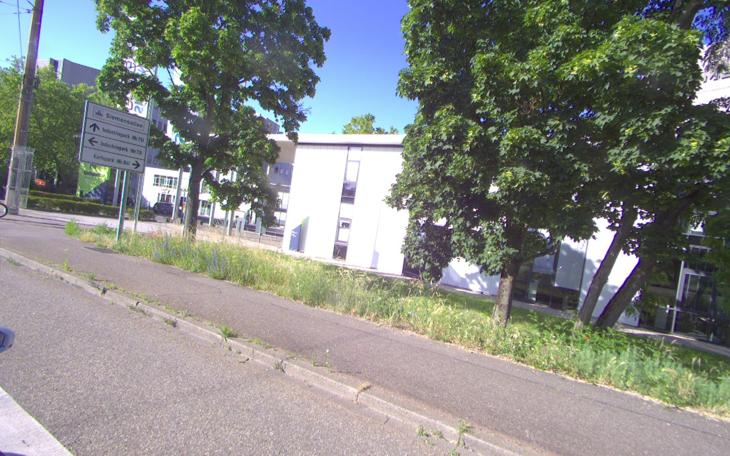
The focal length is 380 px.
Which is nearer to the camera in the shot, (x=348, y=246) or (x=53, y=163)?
(x=348, y=246)

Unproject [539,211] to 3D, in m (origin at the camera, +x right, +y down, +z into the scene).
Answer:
(3.09, -0.45, 6.70)

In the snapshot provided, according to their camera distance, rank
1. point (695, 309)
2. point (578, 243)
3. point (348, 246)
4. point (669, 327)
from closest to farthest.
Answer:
point (578, 243), point (695, 309), point (669, 327), point (348, 246)

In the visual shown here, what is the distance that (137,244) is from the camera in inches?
463

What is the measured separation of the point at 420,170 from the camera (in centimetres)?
628

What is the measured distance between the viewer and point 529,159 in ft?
18.4

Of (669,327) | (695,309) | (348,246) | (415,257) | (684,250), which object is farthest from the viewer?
(348,246)

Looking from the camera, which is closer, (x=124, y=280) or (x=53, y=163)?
(x=124, y=280)

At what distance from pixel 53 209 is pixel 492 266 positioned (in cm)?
3271

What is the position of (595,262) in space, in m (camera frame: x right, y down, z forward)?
(10.90, 1.10, 17.87)

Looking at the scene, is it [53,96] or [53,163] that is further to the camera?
[53,163]

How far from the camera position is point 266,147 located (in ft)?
44.3

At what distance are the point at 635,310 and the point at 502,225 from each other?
13.1ft

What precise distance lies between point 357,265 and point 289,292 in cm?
1709

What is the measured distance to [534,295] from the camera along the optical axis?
794 inches

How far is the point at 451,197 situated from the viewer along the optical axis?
6.69m

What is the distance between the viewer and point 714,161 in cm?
471

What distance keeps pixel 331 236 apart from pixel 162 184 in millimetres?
68397

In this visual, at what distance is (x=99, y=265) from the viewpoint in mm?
8463

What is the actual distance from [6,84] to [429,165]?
196 feet

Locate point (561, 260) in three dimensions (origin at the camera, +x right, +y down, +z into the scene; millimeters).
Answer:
(9689, 1065, 18659)

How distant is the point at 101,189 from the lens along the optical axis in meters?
46.0

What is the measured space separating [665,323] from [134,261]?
2125 centimetres
